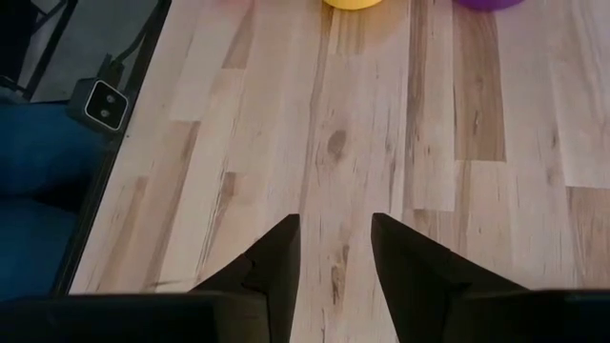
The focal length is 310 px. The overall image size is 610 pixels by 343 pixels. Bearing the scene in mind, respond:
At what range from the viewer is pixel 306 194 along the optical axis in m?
0.30

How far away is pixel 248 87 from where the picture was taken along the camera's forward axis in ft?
1.16

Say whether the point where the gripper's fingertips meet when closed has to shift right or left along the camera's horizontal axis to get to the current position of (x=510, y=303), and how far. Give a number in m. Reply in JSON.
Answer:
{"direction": "right", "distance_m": 0.018}

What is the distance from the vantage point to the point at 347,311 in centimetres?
26.0

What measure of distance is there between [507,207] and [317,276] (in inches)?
6.88

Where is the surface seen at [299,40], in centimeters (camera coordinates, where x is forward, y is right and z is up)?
(36.4, -1.4, 15.7)

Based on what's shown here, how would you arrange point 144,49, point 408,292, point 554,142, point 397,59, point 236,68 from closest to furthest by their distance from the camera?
1. point 408,292
2. point 554,142
3. point 397,59
4. point 236,68
5. point 144,49

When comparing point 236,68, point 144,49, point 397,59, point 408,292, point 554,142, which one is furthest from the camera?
point 144,49

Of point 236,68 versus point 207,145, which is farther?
point 236,68

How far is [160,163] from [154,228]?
72 millimetres

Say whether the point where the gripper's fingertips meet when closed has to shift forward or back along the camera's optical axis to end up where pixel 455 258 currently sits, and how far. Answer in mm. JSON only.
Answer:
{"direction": "back", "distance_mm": 38}

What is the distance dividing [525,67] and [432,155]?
13.4cm

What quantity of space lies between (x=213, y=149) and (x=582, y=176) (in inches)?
13.63

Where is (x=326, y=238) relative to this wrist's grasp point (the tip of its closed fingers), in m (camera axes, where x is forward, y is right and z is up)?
(0.174, 0.003, -0.041)

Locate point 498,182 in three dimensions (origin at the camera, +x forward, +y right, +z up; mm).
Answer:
(273, 166, -8)

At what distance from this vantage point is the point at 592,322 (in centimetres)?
3.6

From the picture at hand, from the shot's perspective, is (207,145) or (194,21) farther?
(194,21)

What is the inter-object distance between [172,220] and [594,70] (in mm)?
435

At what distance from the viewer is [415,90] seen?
31.7 cm

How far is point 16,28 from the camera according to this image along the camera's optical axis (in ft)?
5.86

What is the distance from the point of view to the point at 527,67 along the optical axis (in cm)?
30.4

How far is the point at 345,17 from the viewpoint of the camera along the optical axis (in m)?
0.36

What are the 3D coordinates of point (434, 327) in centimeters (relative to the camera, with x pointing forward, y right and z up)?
(6.4, 2.6, -3.2)

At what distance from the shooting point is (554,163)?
0.885ft

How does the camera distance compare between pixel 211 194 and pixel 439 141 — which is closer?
pixel 439 141

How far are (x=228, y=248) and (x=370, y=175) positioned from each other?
152 mm

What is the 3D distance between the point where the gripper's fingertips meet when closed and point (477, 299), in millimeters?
61
